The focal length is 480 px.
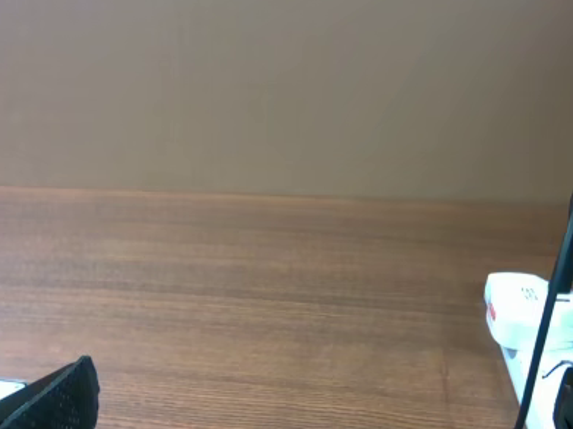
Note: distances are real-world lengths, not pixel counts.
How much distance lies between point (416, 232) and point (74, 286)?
36.6 centimetres

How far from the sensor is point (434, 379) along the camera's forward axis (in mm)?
340

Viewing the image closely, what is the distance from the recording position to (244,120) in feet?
2.027

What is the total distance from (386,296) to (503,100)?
30.0 cm

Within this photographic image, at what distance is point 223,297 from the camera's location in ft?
1.455

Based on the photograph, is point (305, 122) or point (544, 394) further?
point (305, 122)

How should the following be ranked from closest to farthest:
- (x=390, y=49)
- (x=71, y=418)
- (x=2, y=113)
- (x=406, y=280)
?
(x=71, y=418) < (x=406, y=280) < (x=390, y=49) < (x=2, y=113)

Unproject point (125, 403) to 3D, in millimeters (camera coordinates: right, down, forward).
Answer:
(-109, 130, 335)

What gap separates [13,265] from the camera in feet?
1.674

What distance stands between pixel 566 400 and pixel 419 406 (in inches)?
9.97

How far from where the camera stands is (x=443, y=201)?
2.037 ft

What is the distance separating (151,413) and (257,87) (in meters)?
0.401

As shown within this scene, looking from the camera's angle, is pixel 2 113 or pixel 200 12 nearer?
pixel 200 12

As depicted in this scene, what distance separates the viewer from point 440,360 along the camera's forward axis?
1.169 feet

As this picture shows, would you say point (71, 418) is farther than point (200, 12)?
No

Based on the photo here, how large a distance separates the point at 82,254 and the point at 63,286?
61 mm

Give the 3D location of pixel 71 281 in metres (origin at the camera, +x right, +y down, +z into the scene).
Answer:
(-0.206, 0.065, 0.477)

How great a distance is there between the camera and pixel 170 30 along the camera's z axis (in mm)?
581

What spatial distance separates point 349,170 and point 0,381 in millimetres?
433

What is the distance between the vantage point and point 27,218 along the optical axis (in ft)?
2.009

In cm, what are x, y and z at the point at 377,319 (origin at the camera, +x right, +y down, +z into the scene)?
(7.9, 9.1, 40.4)

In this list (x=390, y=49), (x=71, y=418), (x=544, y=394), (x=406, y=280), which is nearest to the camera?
(x=71, y=418)

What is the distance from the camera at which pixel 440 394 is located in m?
0.327
